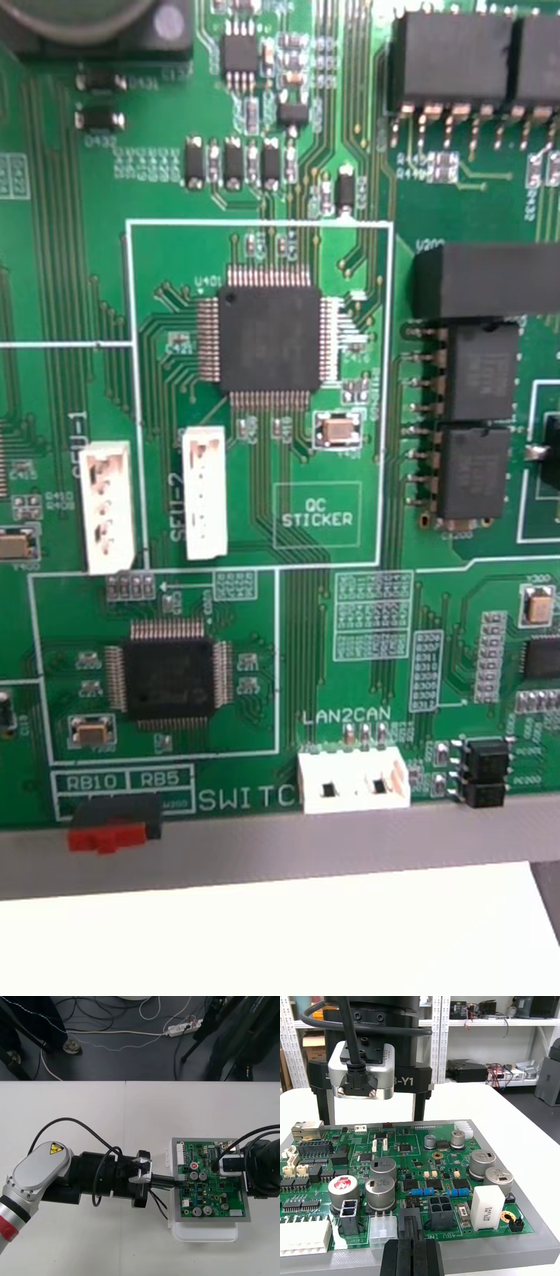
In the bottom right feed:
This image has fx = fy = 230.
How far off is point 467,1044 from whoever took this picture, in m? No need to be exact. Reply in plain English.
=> The camera sees point 467,1044 at a depth of 2.61 m.
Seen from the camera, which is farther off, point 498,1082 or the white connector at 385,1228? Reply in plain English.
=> Of the pair point 498,1082 and the white connector at 385,1228, the one farther out is point 498,1082.
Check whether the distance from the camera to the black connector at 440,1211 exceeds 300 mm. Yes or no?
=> no
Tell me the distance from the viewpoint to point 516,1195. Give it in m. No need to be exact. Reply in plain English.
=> Relative to the camera, point 516,1195 sits at a depth of 0.15 m.
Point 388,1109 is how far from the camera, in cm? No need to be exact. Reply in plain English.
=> Point 388,1109 is at a depth of 64 cm.
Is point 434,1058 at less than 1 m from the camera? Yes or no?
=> no
